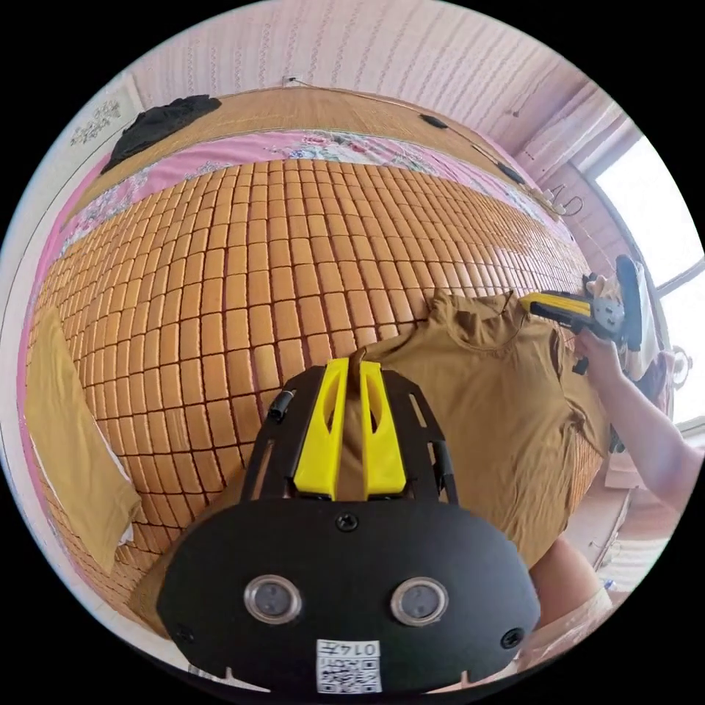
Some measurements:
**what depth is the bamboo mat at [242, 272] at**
The bamboo mat at [242, 272] sits about 8.2 inches away.

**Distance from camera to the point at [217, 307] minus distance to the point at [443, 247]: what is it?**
Roughly -4.3 inches.

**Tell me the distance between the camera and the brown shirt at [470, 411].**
I'd say 9.9 inches.

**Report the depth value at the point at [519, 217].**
It's roughly 18.2 inches from the lens.

